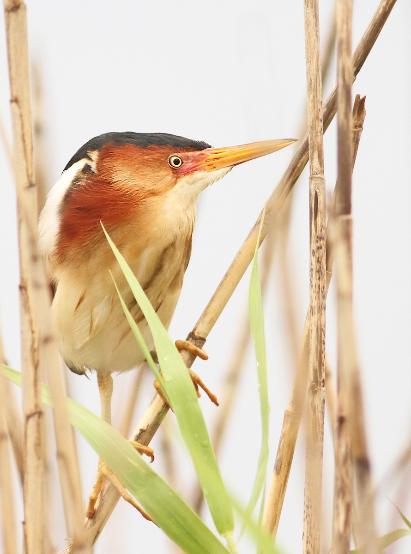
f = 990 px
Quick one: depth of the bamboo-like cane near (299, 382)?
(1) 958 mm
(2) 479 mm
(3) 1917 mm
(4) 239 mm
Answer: (2) 479 mm
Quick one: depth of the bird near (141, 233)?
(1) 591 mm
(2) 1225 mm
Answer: (1) 591 mm
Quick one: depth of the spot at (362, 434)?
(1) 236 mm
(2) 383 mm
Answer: (2) 383 mm
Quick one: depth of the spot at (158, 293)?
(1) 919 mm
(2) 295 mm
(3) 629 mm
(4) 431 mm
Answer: (3) 629 mm
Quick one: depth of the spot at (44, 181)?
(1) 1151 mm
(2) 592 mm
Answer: (2) 592 mm
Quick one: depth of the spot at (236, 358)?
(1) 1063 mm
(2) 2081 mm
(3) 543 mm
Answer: (3) 543 mm
